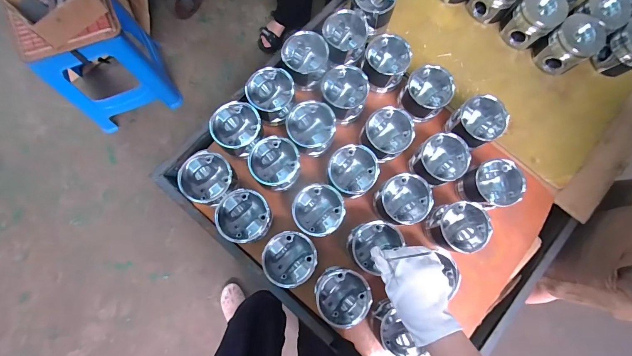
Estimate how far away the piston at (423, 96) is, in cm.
65.8
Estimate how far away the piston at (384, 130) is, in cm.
64.2
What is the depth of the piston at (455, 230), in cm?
60.6
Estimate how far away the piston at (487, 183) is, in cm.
62.6
